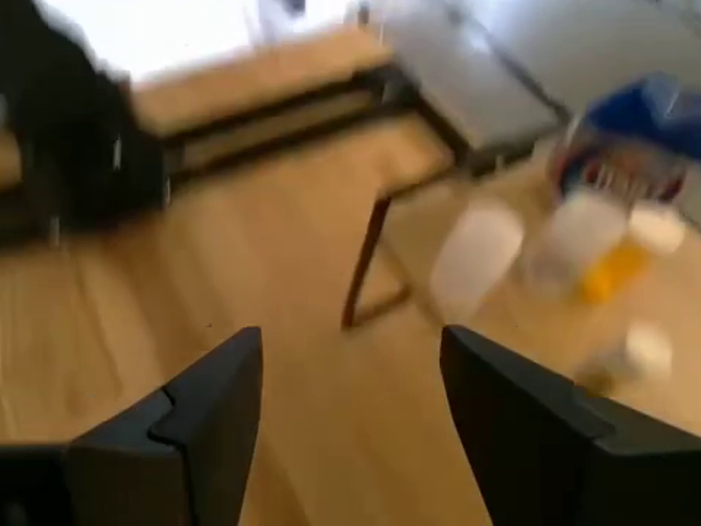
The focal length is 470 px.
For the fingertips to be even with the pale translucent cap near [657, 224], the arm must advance 0.13 metres.
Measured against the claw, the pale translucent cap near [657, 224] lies right.
